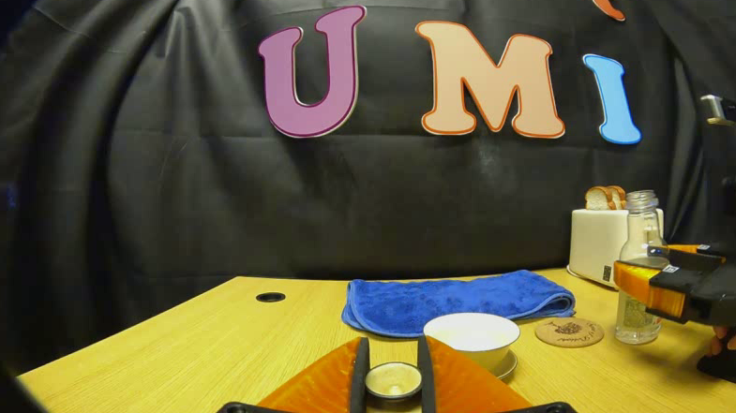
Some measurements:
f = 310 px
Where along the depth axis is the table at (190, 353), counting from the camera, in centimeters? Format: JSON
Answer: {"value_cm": 25.5}
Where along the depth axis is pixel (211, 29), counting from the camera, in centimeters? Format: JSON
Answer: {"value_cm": 58.6}
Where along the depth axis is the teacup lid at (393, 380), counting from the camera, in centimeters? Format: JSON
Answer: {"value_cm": 10.7}
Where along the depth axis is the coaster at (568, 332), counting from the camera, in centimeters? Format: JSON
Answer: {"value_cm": 26.6}
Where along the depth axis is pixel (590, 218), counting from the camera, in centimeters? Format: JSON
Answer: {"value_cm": 47.2}
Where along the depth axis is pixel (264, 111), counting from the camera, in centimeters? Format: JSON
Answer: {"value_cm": 60.6}
